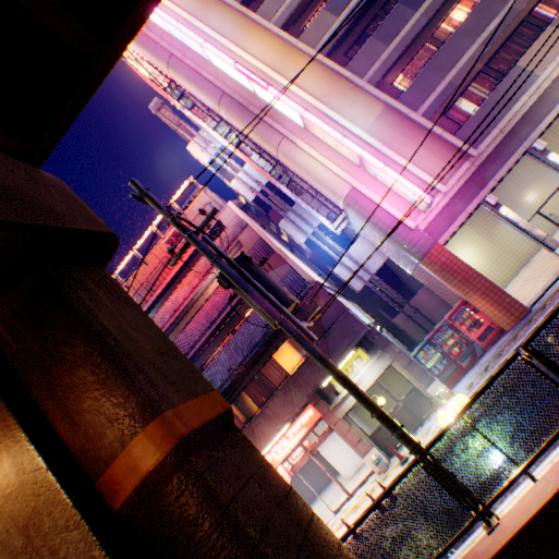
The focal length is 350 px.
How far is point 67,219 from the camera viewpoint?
449 cm

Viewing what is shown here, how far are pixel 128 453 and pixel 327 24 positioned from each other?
20.5m

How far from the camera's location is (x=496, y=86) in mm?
16271

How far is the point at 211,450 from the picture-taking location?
3837mm

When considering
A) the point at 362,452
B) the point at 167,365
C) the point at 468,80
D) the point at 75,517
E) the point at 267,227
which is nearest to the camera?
the point at 75,517

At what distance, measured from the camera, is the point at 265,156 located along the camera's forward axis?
2110cm

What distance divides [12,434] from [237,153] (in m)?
20.3

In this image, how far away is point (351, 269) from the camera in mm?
20456

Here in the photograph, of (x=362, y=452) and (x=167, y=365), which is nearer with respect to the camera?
(x=167, y=365)

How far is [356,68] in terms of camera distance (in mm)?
16635

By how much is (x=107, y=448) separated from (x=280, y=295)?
4.26m

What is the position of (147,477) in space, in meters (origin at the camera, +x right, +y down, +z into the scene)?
(-1.26, 1.90, 3.41)

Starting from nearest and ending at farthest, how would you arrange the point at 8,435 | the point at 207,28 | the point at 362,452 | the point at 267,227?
the point at 8,435
the point at 362,452
the point at 207,28
the point at 267,227

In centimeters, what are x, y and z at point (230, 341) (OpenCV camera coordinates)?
(-241, 307, 1745)

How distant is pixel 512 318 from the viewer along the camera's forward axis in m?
13.9

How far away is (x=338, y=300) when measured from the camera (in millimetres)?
16269

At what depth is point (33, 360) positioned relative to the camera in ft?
12.9

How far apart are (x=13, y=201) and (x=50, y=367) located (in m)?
1.87

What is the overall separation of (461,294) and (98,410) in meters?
15.0

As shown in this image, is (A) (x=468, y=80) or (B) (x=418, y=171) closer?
(B) (x=418, y=171)

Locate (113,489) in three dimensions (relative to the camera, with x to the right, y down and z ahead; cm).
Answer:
(-161, 205, 348)

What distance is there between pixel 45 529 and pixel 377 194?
1560 cm
